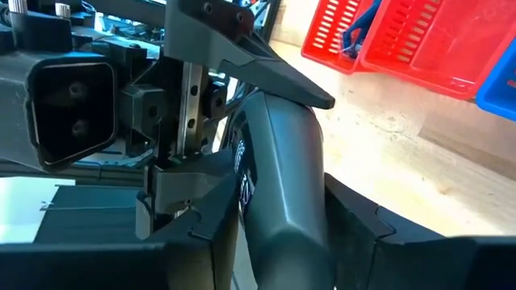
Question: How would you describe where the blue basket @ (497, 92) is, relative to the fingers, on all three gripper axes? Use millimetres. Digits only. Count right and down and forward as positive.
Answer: +140, -29, +68

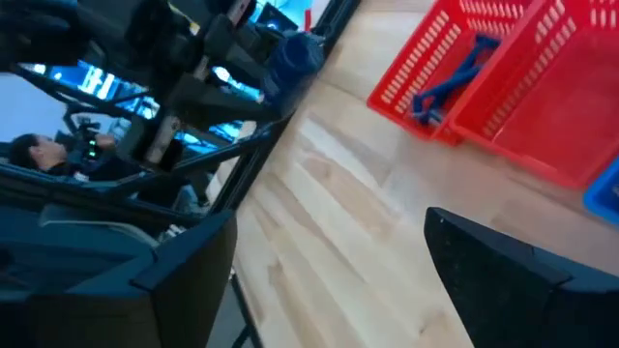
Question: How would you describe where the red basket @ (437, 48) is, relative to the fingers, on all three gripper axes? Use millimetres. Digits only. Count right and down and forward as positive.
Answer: +143, -64, +304

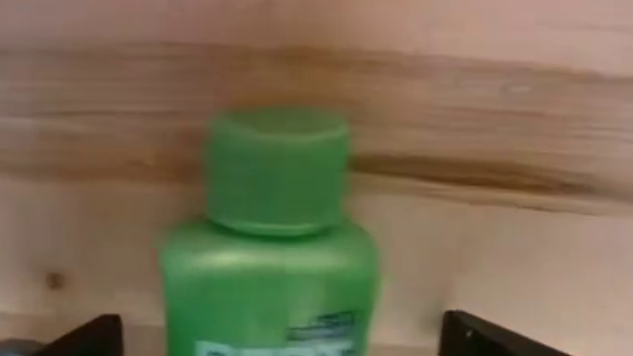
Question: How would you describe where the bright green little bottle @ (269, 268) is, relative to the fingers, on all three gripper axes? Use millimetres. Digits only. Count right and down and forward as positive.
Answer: -6, -25, -20

